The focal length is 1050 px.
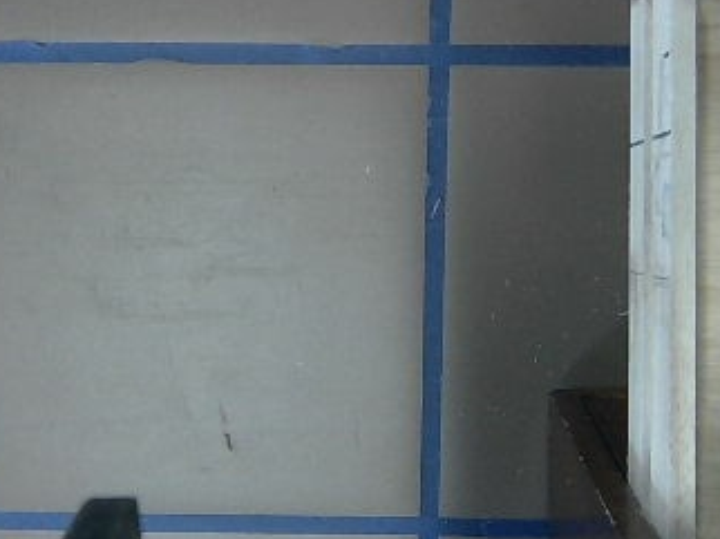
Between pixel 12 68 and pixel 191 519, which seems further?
pixel 191 519

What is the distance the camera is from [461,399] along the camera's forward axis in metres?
0.522

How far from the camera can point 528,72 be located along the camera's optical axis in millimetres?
492

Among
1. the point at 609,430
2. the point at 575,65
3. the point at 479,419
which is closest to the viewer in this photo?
the point at 609,430

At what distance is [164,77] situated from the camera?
0.500 m

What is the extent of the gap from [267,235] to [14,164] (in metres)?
0.127

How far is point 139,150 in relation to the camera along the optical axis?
50.7cm

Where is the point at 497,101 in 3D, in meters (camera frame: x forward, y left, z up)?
(0.495, -0.066, 0.080)

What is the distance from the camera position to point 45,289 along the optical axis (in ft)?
1.711

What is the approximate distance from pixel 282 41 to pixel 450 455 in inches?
8.68

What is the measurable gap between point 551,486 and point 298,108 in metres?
0.224

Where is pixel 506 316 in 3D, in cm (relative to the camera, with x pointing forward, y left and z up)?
(51.4, -7.2, -2.3)

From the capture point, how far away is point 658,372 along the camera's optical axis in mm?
361

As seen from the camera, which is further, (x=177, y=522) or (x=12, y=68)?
(x=177, y=522)

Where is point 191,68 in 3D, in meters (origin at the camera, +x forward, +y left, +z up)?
(0.498, 0.080, 0.096)

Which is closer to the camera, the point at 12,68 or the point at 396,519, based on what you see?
the point at 12,68

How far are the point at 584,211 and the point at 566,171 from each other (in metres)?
0.022

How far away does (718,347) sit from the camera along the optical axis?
0.390m

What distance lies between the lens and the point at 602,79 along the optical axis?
1.613 feet

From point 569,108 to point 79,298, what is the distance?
0.257m

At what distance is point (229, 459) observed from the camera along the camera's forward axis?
53.3cm

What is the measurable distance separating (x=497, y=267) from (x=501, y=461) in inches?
3.93

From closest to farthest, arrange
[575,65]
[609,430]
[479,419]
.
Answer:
[609,430], [575,65], [479,419]
